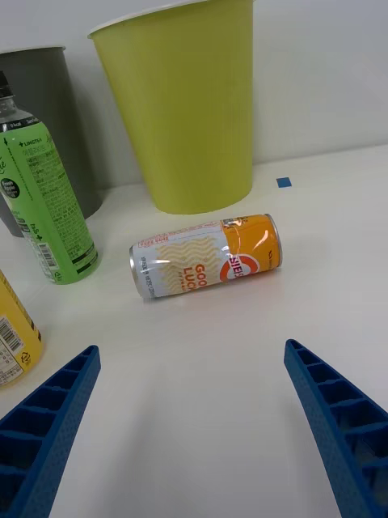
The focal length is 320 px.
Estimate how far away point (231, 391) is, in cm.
20.7
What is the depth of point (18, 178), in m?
0.281
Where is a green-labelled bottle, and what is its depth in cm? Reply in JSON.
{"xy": [45, 203], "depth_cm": 30.0}
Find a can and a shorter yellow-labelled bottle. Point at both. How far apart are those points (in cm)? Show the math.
Can: at (208, 254), depth: about 27.5 cm
Shorter yellow-labelled bottle: at (15, 333), depth: about 23.4 cm
Difference in the image plane: about 15.7 cm
Depth difference = 27.5 - 23.4 = 4.1 cm
Distance = sqrt(difference in the image plane^2 + depth difference^2) = sqrt(15.7^2 + 4.1^2) = 16.2 cm
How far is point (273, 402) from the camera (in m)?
0.195
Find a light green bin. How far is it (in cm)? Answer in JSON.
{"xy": [186, 102], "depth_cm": 35.4}
